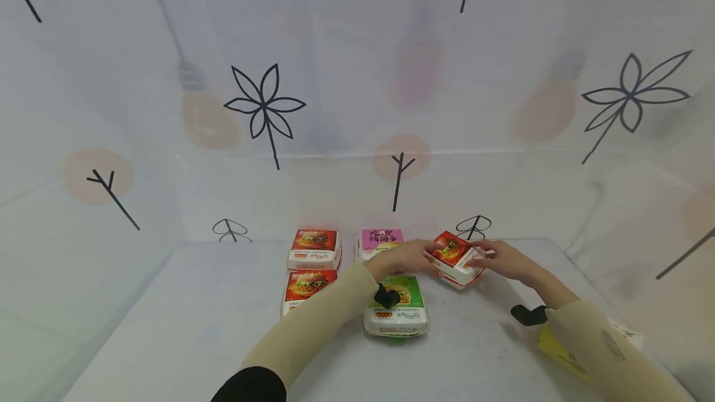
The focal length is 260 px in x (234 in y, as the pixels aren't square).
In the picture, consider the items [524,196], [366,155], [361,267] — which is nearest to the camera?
[361,267]

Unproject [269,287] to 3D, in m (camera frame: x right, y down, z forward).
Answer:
(-0.185, 0.224, 0.615)

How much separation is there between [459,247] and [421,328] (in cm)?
22.3

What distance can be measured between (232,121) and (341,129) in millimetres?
204

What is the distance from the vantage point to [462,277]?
54.2 centimetres

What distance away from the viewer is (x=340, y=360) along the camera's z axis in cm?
44.6

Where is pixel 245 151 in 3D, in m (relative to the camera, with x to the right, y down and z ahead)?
(-0.208, -0.111, 0.530)

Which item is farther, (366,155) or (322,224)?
(322,224)

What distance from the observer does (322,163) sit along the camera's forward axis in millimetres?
548

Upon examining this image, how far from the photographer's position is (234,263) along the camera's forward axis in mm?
661

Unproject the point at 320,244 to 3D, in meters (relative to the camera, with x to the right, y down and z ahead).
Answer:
(-0.064, 0.112, 0.610)

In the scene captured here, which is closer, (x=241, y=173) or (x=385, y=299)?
(x=385, y=299)

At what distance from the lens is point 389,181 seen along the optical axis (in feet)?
1.886

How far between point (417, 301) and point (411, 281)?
0.151 feet

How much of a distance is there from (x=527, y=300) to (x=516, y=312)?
0.374 ft

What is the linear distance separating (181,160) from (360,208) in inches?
15.53

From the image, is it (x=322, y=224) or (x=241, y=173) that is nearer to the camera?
(x=241, y=173)

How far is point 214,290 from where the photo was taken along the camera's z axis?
0.599 metres

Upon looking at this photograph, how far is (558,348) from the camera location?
1.385 ft

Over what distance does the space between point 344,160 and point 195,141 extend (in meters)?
0.291

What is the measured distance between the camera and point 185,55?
1.341 ft

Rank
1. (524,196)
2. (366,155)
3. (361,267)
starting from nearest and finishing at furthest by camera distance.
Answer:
(361,267)
(366,155)
(524,196)

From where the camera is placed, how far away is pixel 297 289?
1.676 ft
